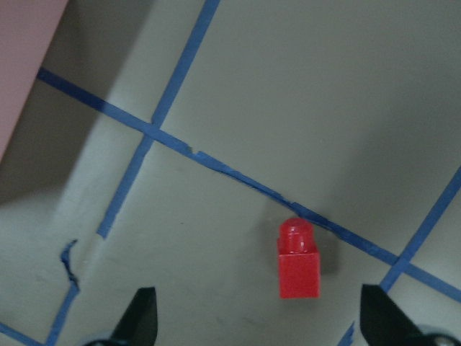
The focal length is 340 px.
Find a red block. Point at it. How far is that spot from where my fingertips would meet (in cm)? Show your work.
Where the fingertips would meet: at (256, 293), depth ≈ 16.0 cm
Red block: at (298, 252), depth ≈ 25.3 cm
Forward = object depth − fingertip depth = 25.3 − 16.0 = 9.3 cm
Right of the fingertips ≈ 3.8 cm
Down from the fingertips ≈ 0.2 cm
Total distance = √(forward² + right² + down²) = √(9.3² + 3.8² + 0.2²) = 10.0 cm
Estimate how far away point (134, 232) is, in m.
0.290
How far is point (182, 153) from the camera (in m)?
0.273
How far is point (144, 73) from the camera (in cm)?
26.3
